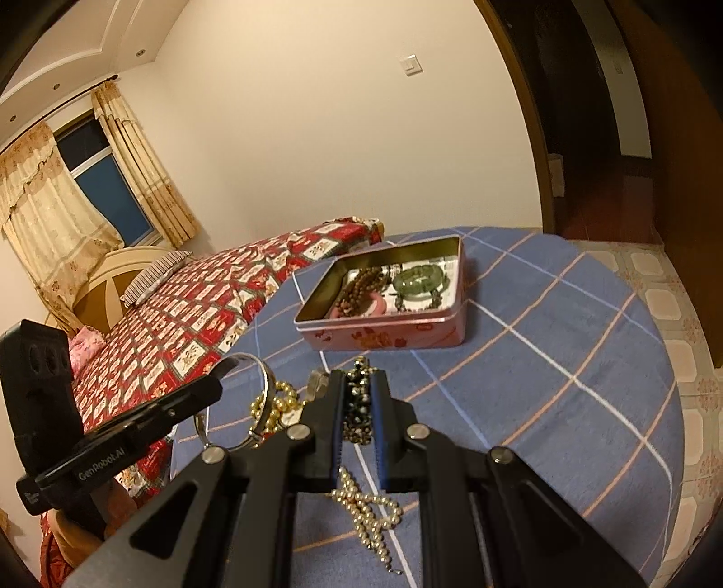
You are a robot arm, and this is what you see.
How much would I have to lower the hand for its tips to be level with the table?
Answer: The drop is 117 millimetres.
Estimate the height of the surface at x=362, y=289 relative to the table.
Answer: It's 21 millimetres up.
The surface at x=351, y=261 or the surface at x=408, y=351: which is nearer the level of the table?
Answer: It's the surface at x=408, y=351.
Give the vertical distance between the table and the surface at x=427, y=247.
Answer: Its height is 32 millimetres.
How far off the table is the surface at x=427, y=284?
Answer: Its height is 18 millimetres.
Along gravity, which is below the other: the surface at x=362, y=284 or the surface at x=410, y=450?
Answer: The surface at x=362, y=284 is lower.
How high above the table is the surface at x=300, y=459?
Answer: It's 149 millimetres up.
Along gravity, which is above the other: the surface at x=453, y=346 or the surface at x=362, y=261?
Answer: The surface at x=362, y=261 is higher.
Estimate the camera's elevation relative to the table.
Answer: It's 212 millimetres up.
